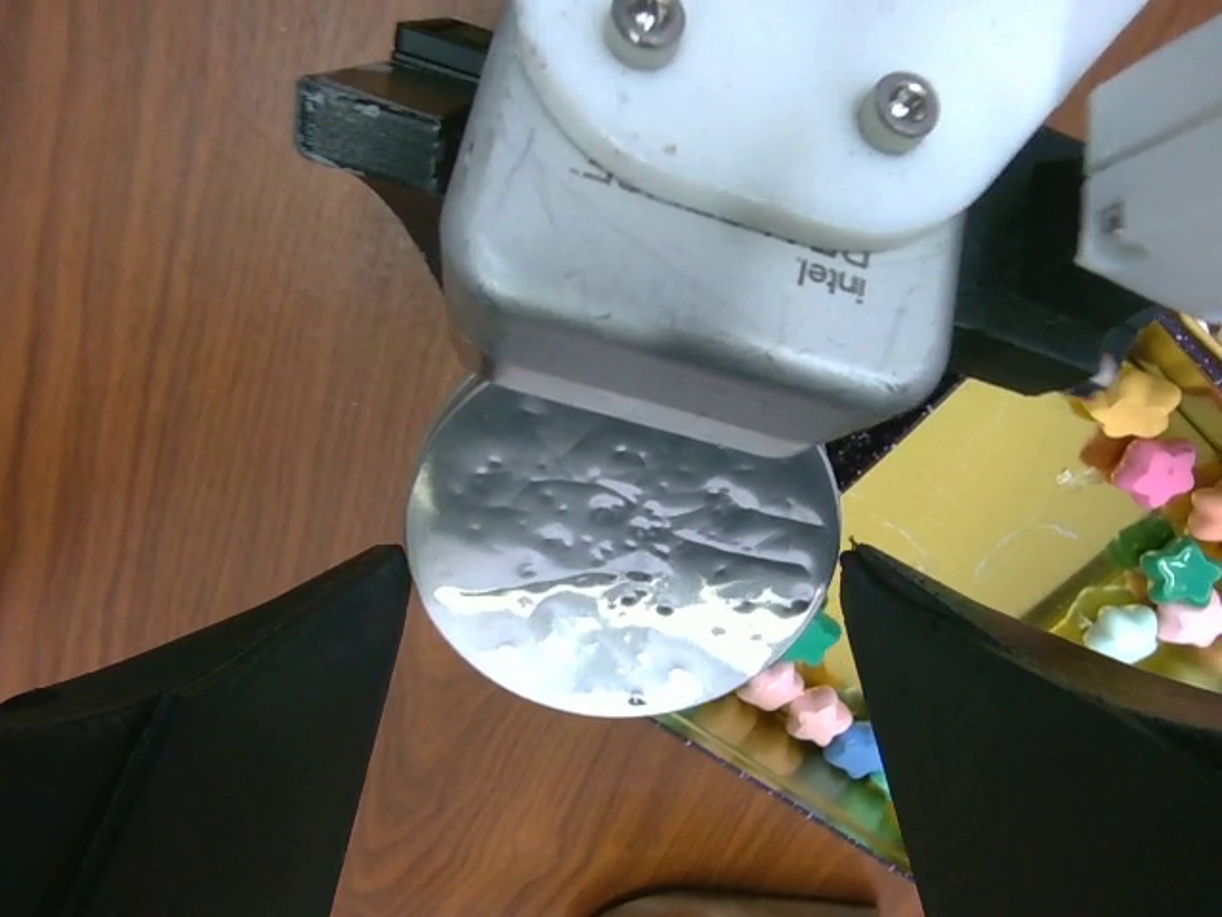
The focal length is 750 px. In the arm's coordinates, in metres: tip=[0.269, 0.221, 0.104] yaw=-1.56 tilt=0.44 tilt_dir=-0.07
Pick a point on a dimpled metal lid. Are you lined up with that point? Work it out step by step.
Dimpled metal lid: pixel (617, 568)
Spot straight below the gripper: (619, 560)
Offset right in the image ≈ 0.000 m
Offset up in the image ≈ 0.000 m
Image right, in the arm's axes = (cos(yaw), sin(yaw)) = (cos(-1.56), sin(-1.56)) = (0.011, -1.000)
Image up, in the arm's axes = (-sin(yaw), cos(yaw)) = (1.000, 0.011)
Move = offset right * image right + offset up * image up = 0.000 * (0.011, -1.000) + 0.000 * (1.000, 0.011) = (0.000, 0.000) m
New position = tip + move = (0.269, 0.221) + (0.000, 0.000) = (0.269, 0.221) m
Length of the move = sqrt(0.000^2 + 0.000^2) = 0.000 m
Lined up (within 0.02 m)? 0.000 < 0.02, so yes
